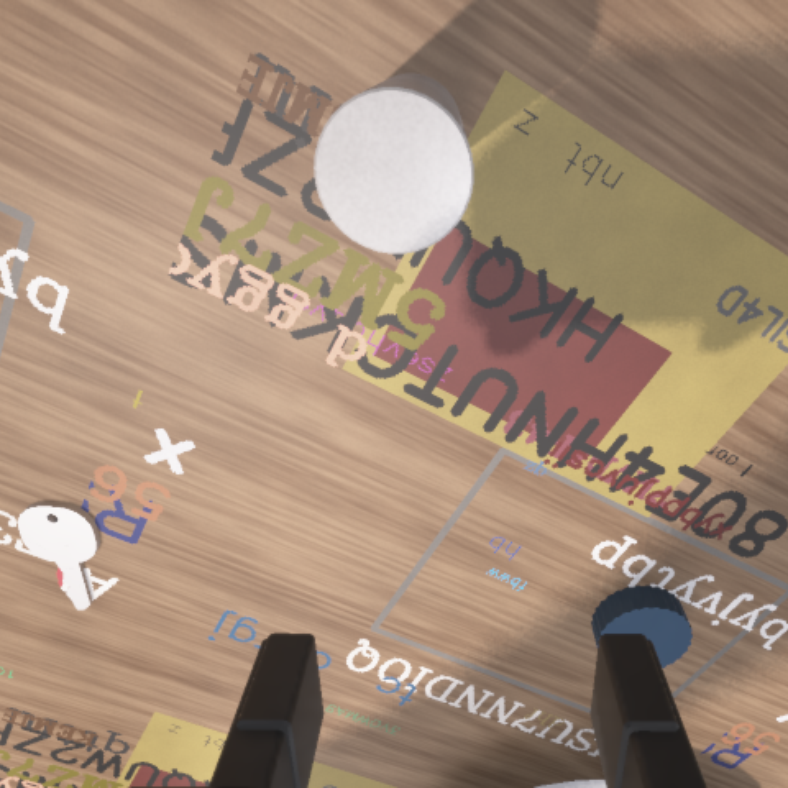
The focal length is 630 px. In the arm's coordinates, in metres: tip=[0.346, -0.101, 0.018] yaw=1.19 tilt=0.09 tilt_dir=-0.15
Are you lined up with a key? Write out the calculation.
Key: at (63, 542)
Spot straight below the gripper: (450, 403)
Offset right in the picture ≈ -0.144 m
Offset up in the picture ≈ -0.055 m
Picture right, in the arm's axes = (cos(yaw), sin(yaw)) = (cos(1.19), sin(1.19)) = (0.372, 0.928)
Picture up, in the arm's axes = (-sin(yaw), cos(yaw)) = (-0.928, 0.372)
Move = offset right × picture right + offset up × picture up = -0.144 × (0.372, 0.928) + (-0.055) × (-0.928, 0.372) = (-0.003, -0.154) m
Target = tip + move = (0.346, -0.101) + (-0.003, -0.154) = (0.343, -0.255) m
Length of the move = √((-0.003)² + (-0.154)²) = 0.154 m
Lined up (within 0.02 m)? 0.154 ≥ 0.02, so no
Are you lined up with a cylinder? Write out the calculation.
Cylinder: at (396, 164)
Spot straight below the gripper: (450, 403)
Offset right in the picture ≈ -0.010 m
Offset up in the picture ≈ 0.087 m
Picture right, in the arm's axes = (cos(yaw), sin(yaw)) = (cos(1.19), sin(1.19)) = (0.372, 0.928)
Picture up, in the arm's axes = (-sin(yaw), cos(yaw)) = (-0.928, 0.372)
Move = offset right × picture right + offset up × picture up = -0.010 × (0.372, 0.928) + 0.087 × (-0.928, 0.372) = (-0.084, 0.023) m
Target = tip + move = (0.346, -0.101) + (-0.084, 0.023) = (0.262, -0.078) m
Length of the move = √((-0.084)² + 0.023²) = 0.087 m
Lined up (within 0.02 m)? 0.087 ≥ 0.02, so no
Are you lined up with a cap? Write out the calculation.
Cap: at (645, 618)
Spot straight below the gripper: (450, 403)
Offset right in the picture ≈ 0.075 m
Offset up in the picture ≈ -0.090 m
Picture right, in the arm's axes = (cos(yaw), sin(yaw)) = (cos(1.19), sin(1.19)) = (0.372, 0.928)
Picture up, in the arm's axes = (-sin(yaw), cos(yaw)) = (-0.928, 0.372)
Move = offset right × picture right + offset up × picture up = 0.075 × (0.372, 0.928) + (-0.090) × (-0.928, 0.372) = (0.111, 0.036) m
Target = tip + move = (0.346, -0.101) + (0.111, 0.036) = (0.457, -0.065) m
Length of the move = √(0.111² + 0.036²) = 0.117 m
Lined up (within 0.02 m)? 0.117 ≥ 0.02, so no
